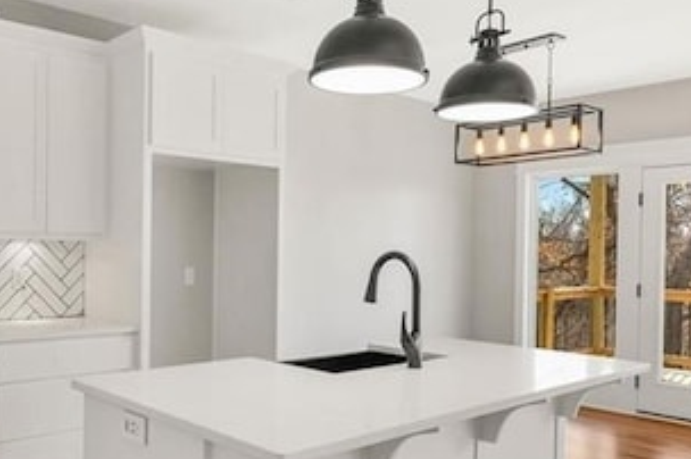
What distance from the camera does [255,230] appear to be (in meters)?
4.62

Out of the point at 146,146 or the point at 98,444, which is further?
the point at 146,146

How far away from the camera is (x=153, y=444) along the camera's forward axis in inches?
74.4

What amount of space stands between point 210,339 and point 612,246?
426cm

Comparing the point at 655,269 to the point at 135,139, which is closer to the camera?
the point at 135,139

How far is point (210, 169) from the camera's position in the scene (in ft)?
15.8

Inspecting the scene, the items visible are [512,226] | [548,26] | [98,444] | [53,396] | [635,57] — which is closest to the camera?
[98,444]

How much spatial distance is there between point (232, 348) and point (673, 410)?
3621 mm

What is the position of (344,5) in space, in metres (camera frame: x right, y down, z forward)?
(-0.04, -1.27, 4.09)

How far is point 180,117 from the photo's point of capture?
382 centimetres

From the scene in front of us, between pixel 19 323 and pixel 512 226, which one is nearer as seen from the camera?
pixel 19 323

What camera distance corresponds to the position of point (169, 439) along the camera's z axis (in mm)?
1843

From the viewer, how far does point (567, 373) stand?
107 inches

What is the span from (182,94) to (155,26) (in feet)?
2.22

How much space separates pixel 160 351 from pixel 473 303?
3.52 metres

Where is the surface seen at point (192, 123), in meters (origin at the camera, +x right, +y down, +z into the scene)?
(-0.88, -0.60, 3.88)

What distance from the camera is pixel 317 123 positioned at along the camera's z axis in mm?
5436

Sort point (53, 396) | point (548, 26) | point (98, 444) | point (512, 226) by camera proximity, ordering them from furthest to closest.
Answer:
point (512, 226), point (548, 26), point (53, 396), point (98, 444)

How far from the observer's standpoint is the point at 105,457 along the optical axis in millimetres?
2055

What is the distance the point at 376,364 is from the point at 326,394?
0.72 m

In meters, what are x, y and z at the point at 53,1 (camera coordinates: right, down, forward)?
(-1.64, -1.28, 3.73)

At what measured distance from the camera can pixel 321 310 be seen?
543cm

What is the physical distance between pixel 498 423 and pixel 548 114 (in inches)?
74.6
